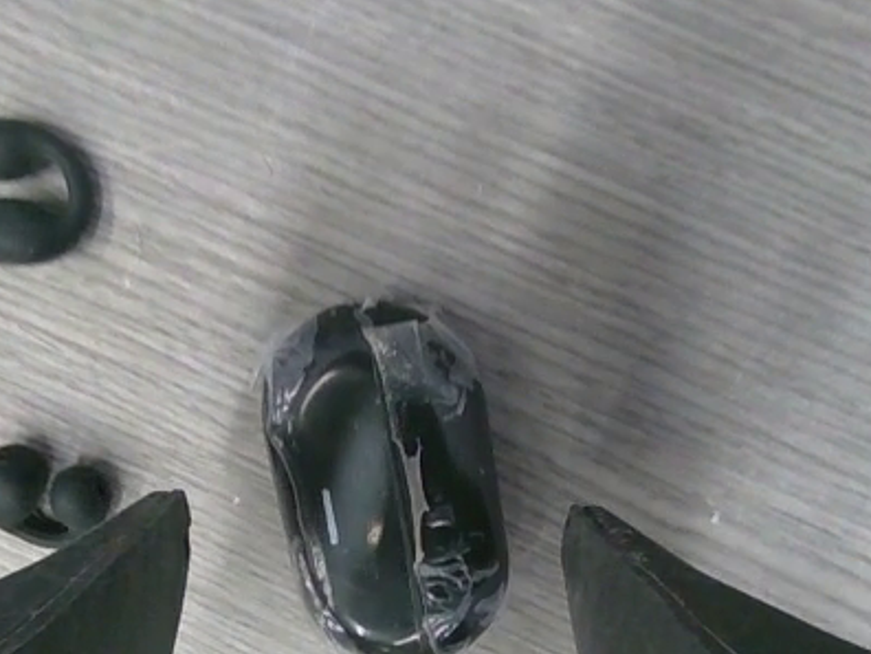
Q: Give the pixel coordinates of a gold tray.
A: I don't see any gold tray in this image.
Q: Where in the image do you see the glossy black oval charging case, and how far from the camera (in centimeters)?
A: (381,478), 12.5 cm
